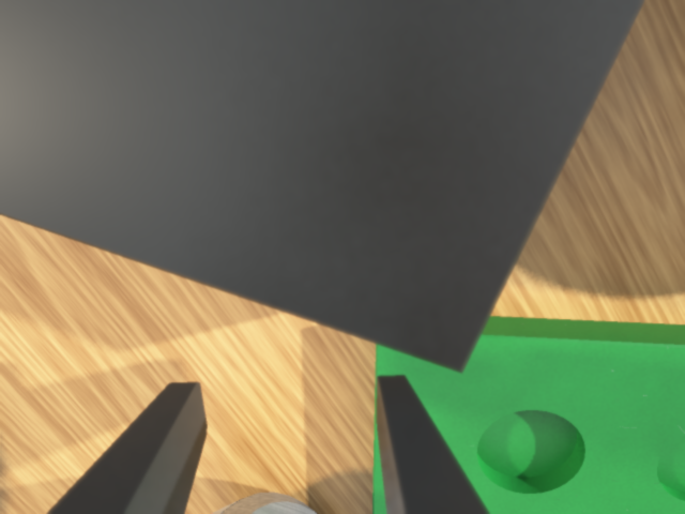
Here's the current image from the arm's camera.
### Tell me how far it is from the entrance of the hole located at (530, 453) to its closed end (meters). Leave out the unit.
0.006

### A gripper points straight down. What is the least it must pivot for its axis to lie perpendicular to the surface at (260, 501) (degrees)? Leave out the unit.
64

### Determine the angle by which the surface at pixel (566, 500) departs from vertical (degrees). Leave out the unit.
90

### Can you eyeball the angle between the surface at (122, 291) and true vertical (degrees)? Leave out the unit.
90

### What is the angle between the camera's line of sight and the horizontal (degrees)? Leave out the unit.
70

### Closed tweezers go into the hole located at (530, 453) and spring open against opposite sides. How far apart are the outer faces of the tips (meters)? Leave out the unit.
0.027

